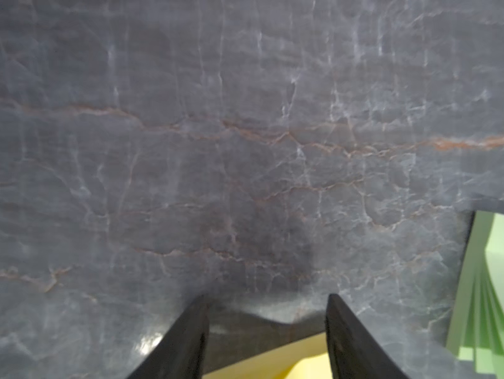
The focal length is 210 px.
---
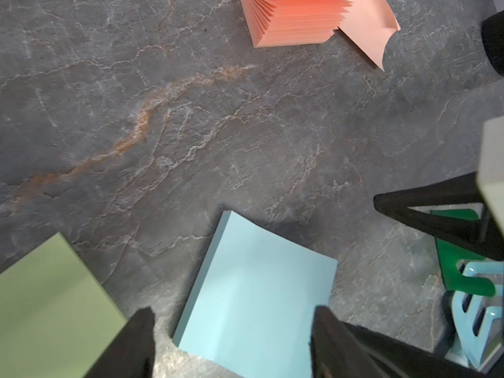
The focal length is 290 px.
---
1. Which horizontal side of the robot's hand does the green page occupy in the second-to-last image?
right
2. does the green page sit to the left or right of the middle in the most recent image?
left
